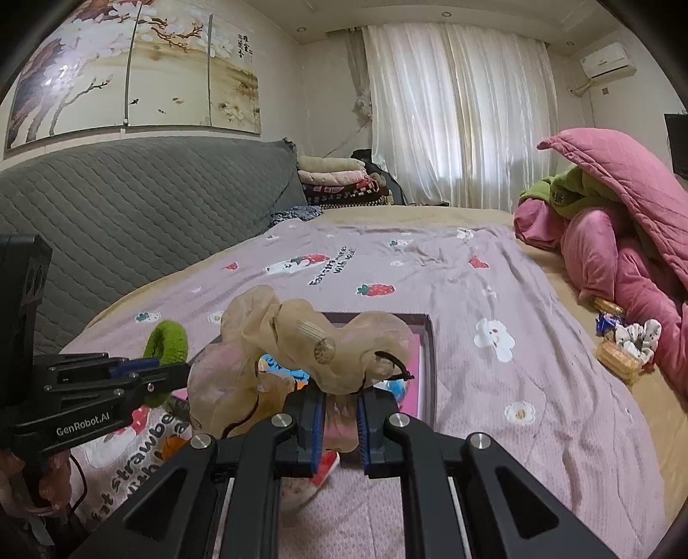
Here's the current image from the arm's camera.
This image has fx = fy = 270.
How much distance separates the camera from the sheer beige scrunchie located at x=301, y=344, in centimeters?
9 centimeters.
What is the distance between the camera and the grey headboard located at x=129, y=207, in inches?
25 inches.
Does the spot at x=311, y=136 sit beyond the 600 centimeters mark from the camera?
No.
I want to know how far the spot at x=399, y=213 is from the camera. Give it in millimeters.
1342 millimeters.
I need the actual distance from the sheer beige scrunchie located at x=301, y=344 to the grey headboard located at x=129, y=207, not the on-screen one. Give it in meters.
0.95 meters.
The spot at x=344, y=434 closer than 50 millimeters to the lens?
No.
